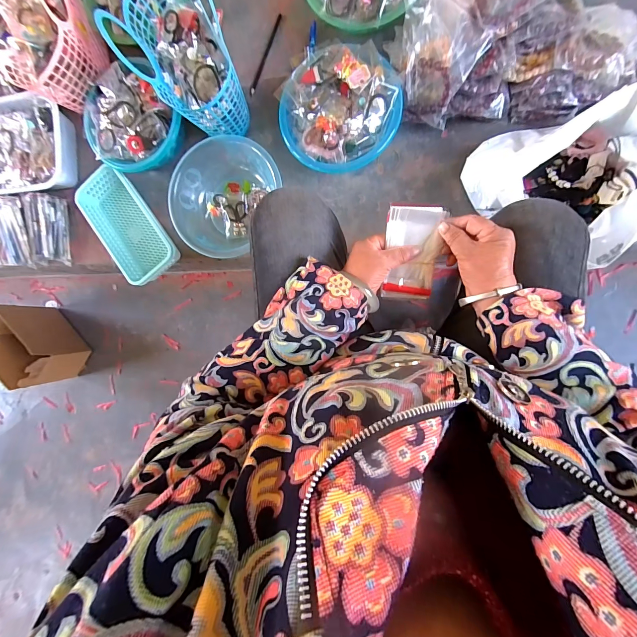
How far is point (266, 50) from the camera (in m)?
0.68
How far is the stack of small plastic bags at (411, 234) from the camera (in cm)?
40.9
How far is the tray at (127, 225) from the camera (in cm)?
72.3
